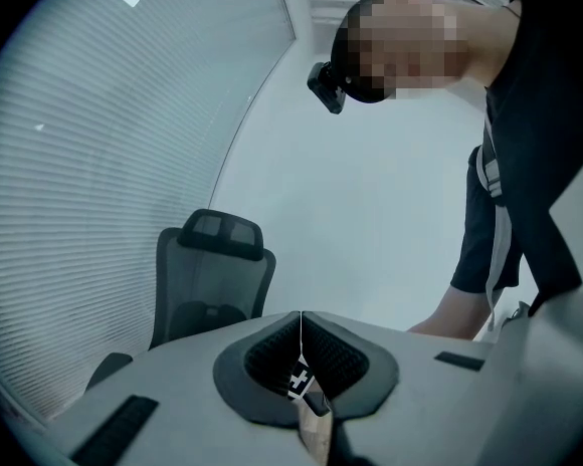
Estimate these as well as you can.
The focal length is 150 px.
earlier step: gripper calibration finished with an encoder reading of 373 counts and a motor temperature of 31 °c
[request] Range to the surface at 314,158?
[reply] Approx. 92.0 cm
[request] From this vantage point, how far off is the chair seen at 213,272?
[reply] Approx. 61.3 cm
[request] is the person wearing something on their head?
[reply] yes, a dark head-mounted device
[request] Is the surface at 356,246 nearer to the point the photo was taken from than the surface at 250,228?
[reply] No
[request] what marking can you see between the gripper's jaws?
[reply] a white plus-like shape on black
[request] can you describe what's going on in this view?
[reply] a gripper with two dark jaws is over a pale table in a bright room. a person in a dark top with a head-mounted device leans in from the right, their face pixelated. there's an empty mesh-backed seat behind the table and window blinds on the left.
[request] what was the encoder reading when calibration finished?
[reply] the encoder reading was 373 counts.
